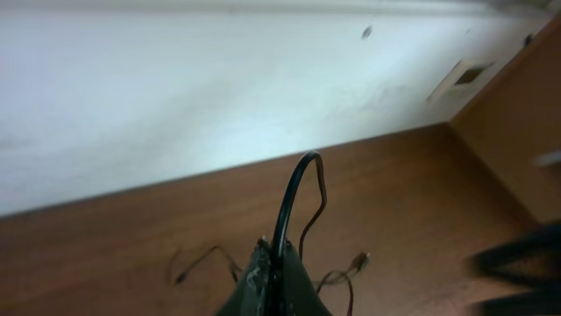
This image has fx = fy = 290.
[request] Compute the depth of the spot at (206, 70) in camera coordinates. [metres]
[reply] Approximately 0.412m.
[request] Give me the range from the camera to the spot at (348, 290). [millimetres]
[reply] About 549mm.
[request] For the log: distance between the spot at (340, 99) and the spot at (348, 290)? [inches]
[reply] I'd say 15.1in.
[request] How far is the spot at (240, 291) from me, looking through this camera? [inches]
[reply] About 2.5in.
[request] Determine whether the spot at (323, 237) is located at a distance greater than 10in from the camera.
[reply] Yes
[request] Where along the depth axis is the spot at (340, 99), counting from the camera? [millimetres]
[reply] 607mm or so.
